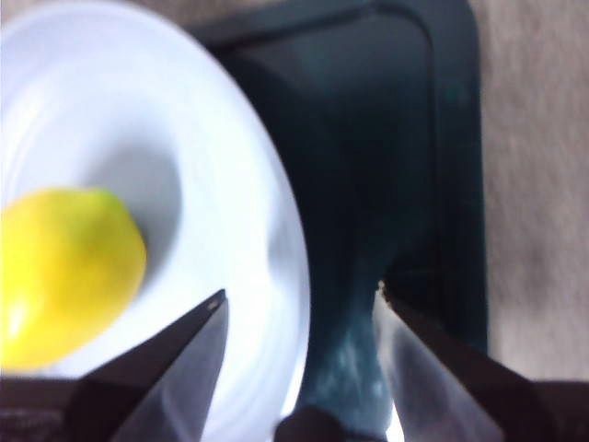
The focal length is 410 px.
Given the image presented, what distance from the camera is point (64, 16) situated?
0.492 ft

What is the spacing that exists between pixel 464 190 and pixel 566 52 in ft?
0.143

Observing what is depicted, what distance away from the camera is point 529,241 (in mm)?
119

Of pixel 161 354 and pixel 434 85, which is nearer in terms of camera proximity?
pixel 161 354

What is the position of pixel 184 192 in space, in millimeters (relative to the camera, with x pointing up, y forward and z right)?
(10, 157, -44)

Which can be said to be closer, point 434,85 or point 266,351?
point 434,85

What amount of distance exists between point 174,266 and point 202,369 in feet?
0.226

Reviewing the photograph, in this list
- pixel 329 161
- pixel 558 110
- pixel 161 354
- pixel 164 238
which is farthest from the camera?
pixel 164 238

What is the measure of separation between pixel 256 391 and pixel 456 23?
0.427 feet

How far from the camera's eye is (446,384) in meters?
0.084

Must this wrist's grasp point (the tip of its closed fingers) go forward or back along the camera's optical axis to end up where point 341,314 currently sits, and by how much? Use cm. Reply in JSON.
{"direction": "forward", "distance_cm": 1.8}

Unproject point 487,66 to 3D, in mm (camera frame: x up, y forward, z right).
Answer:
(43, 117, 52)

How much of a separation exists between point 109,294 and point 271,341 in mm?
58

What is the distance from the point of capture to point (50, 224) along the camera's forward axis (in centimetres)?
12.4

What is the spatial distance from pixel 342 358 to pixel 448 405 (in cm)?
6.1

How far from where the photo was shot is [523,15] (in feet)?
0.369

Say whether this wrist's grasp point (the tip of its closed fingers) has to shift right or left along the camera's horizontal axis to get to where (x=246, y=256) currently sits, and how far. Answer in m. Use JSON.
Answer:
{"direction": "left", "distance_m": 0.021}

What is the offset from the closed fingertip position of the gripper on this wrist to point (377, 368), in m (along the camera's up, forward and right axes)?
(-0.020, 0.014, 0.024)

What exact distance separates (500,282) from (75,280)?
13.1 centimetres

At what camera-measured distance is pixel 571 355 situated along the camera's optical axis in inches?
4.65

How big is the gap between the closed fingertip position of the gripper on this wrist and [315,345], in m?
0.028

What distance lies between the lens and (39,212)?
12.4 cm

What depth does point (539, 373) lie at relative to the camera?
0.401 feet

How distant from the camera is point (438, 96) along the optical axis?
0.120m

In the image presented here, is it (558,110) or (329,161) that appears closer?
(558,110)

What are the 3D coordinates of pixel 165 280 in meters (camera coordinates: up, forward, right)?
(-0.024, 0.168, -0.055)

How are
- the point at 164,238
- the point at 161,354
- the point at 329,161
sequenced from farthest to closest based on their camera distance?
the point at 164,238
the point at 329,161
the point at 161,354
